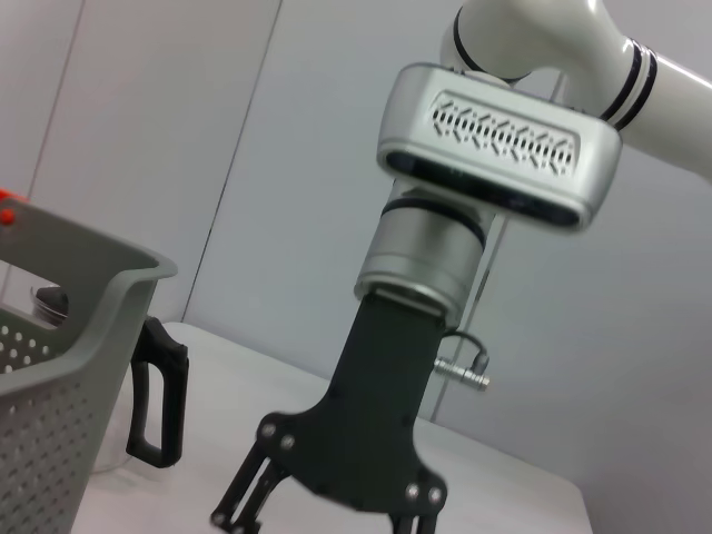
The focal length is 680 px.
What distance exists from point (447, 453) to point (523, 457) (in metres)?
0.138

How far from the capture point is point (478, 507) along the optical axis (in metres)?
0.695

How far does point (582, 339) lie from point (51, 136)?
2.158ft

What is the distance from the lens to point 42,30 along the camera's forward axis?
0.553 m

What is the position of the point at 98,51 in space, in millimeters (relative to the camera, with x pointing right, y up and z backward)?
(-229, 201, -625)

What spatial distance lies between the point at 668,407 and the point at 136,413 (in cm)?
65.9

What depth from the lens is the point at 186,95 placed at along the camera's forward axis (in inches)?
31.22

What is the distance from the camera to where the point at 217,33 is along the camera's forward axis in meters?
0.815

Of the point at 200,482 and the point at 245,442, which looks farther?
the point at 245,442

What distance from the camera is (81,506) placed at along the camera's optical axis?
0.465m

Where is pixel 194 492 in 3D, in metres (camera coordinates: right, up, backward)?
(-0.121, -0.173, -0.535)

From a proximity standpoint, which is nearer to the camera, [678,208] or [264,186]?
[678,208]

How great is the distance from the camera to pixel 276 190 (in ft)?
3.155

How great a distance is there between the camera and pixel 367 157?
0.927 meters

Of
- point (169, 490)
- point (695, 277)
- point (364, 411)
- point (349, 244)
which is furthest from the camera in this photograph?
point (349, 244)

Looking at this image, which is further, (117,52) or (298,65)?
(298,65)

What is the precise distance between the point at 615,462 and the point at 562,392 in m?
0.109

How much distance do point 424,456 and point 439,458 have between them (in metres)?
0.024

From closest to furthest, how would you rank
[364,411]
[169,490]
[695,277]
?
1. [364,411]
2. [169,490]
3. [695,277]

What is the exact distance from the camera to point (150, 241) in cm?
83.5

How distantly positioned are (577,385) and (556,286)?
13.1 centimetres

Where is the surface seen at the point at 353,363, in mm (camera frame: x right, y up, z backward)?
(2, -43, -316)

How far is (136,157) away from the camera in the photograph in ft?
2.438
